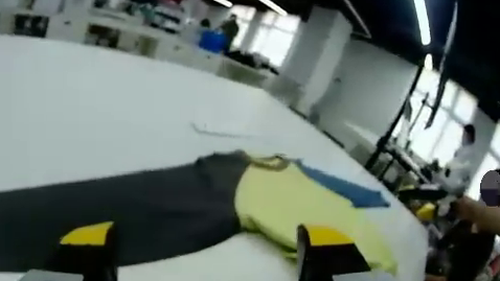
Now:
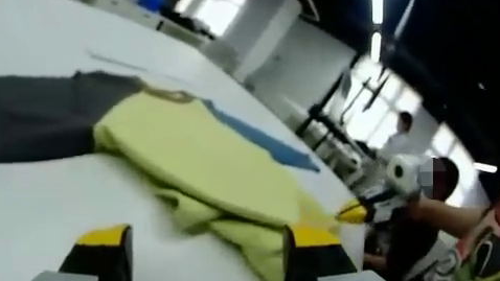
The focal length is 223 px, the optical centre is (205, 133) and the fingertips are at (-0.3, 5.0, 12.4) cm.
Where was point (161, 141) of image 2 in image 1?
[280, 213]
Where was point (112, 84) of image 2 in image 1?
[228, 164]
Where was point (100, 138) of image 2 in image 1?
[244, 222]
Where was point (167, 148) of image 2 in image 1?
[287, 220]
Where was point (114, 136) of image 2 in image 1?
[253, 218]
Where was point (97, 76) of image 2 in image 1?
[215, 159]
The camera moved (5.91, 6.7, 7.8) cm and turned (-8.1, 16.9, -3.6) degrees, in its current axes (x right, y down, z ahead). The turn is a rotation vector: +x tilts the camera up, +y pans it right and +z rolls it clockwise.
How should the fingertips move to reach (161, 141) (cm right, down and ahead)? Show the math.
In image 1: (280, 213)
Lens distortion: too large to triangulate
Estimated depth ≈ 24.6 cm
Right of the camera = (x − centre x) × depth ÷ focal length = (161 − 205) × 24.6 ÷ 223 = -4.9 cm
Down from the camera = (y − centre y) × depth ÷ focal length = (141 − 133) × 24.6 ÷ 223 = 0.9 cm
From the fingertips = (right, down, depth) − fingertips = (-4.9, 0.9, 24.6) − (-0.3, 5.0, 12.4) = (-4.6, -4.1, 12.2) cm
Between the fingers? no
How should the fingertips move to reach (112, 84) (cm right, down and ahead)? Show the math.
In image 1: (228, 164)
Lens distortion: too large to triangulate
Estimated depth ≈ 28.9 cm
Right of the camera ≈ -13.1 cm
Down from the camera ≈ -7.0 cm
From the fingertips = (right, down, depth) − fingertips = (-13.1, -7.0, 28.9) − (-0.3, 5.0, 12.4) = (-12.8, -12.0, 16.5) cm
Between the fingers? no
